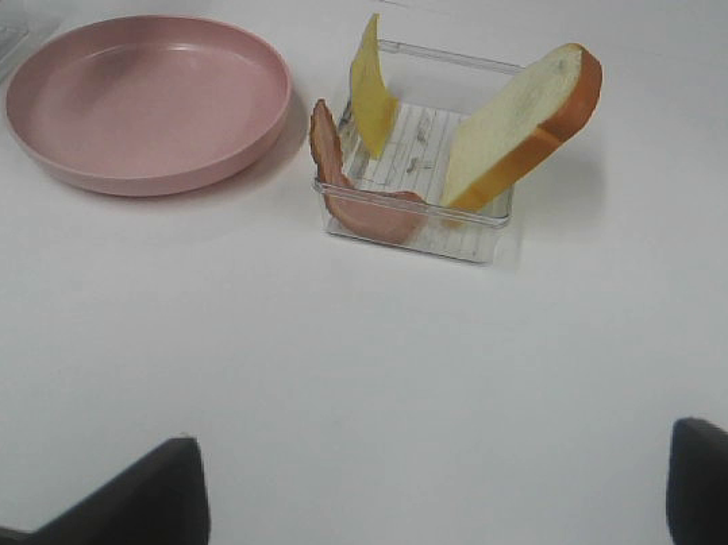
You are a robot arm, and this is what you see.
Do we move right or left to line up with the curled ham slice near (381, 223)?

left

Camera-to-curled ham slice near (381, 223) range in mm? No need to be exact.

465 mm

